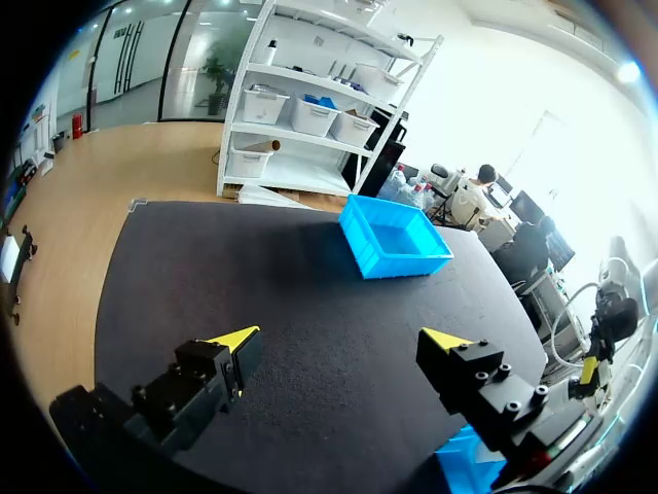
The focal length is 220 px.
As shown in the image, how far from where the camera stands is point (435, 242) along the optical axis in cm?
49.4

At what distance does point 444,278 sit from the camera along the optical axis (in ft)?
1.69

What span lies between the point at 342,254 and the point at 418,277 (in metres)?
0.19

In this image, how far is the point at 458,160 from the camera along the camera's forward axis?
2279mm

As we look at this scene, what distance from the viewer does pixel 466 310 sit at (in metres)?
0.46

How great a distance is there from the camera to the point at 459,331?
0.40 m

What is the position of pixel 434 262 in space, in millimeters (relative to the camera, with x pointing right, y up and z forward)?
(211, -26, 444)

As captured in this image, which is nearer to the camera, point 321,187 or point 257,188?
point 257,188

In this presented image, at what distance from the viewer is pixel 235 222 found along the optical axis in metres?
0.36

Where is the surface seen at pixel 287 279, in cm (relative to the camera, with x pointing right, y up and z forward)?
(-8.0, -4.4, 33.2)

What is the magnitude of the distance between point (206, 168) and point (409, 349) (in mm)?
2028

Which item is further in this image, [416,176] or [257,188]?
[416,176]

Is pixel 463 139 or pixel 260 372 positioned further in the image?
pixel 463 139

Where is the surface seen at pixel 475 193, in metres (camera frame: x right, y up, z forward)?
(1.296, 0.540, 1.705)

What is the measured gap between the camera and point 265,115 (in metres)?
1.12

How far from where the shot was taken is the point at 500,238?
66.46 inches

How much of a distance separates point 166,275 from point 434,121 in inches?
99.95

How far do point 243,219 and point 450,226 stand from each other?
2085 millimetres

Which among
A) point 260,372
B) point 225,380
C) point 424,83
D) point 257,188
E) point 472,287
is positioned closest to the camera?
point 225,380

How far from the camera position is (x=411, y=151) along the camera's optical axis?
83.92 inches

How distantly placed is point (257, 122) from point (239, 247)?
47.79 inches

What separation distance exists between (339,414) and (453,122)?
271.1 centimetres

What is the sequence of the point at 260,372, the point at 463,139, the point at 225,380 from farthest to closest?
the point at 463,139 → the point at 260,372 → the point at 225,380
